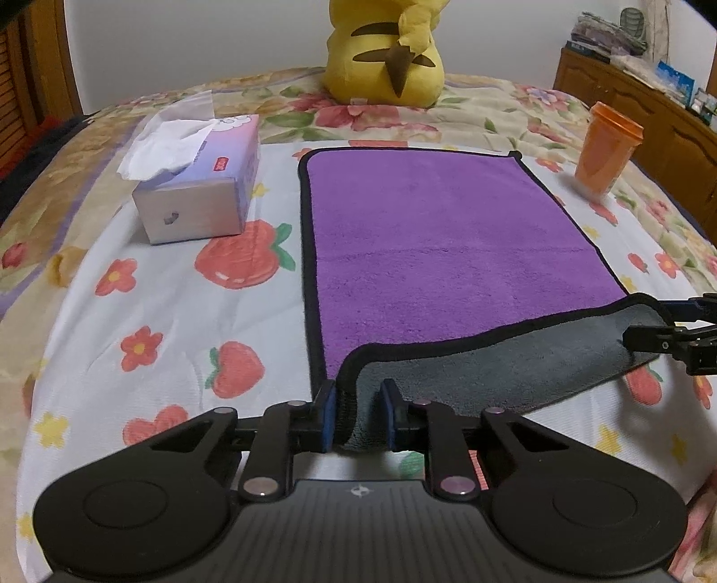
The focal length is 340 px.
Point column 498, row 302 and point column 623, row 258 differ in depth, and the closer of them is point column 498, row 302.
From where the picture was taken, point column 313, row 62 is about 121.3 centimeters away.
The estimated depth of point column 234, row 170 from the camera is 22.6 centimeters.
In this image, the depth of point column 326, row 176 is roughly 31.8 centimeters.
